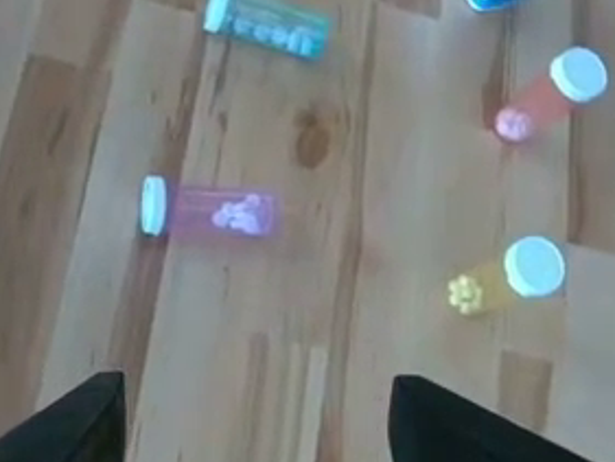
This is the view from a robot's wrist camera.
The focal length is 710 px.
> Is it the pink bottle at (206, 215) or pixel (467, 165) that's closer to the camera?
the pink bottle at (206, 215)
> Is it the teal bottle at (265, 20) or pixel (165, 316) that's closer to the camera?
pixel (165, 316)
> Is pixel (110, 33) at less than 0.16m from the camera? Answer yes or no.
no
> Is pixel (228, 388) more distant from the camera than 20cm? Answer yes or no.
yes
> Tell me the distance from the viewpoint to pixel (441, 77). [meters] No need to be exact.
0.43m
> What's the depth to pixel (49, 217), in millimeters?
327mm
